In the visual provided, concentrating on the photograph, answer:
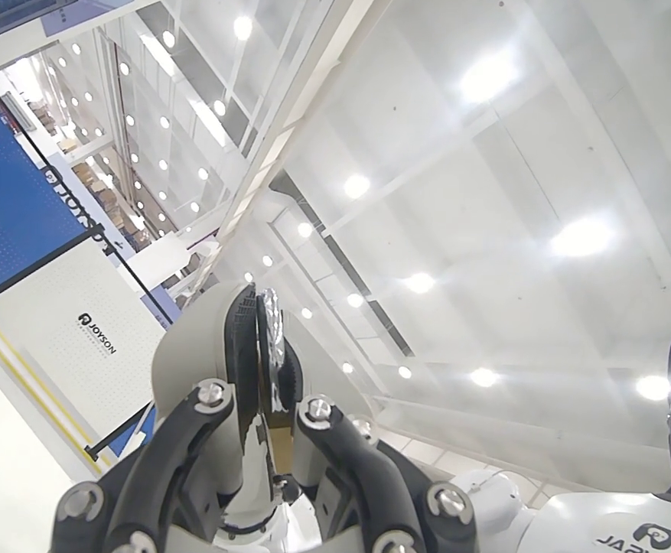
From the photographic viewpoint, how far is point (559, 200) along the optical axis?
3.44 meters

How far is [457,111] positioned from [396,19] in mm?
1070

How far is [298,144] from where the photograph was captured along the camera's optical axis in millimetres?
5487

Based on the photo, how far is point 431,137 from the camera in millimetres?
3891

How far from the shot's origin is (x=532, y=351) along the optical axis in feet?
15.19

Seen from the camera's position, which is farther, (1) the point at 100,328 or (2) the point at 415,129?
(2) the point at 415,129

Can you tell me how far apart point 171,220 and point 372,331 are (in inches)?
192.11

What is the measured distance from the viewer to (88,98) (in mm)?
6981

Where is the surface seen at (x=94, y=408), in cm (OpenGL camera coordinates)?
(-138.2, -75.3, -183.0)

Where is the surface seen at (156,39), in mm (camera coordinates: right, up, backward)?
(-2814, 3788, -5706)

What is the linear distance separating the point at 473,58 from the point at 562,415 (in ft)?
13.98

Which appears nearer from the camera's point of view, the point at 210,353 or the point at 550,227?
the point at 210,353

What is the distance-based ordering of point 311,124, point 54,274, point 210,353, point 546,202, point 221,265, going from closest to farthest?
point 210,353 → point 54,274 → point 546,202 → point 311,124 → point 221,265

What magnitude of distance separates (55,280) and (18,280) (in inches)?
7.41

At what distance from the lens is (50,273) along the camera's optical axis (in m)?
1.84

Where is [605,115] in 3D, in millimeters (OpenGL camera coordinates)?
(1958, 1169, -3001)

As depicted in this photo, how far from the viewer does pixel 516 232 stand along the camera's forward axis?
12.453ft

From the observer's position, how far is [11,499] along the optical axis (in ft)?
1.10

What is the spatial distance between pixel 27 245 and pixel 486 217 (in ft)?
12.79

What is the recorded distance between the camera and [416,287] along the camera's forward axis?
17.072ft

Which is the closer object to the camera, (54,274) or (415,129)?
(54,274)

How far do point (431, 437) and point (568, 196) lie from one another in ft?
17.64

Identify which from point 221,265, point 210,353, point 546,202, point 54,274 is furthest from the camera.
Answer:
point 221,265
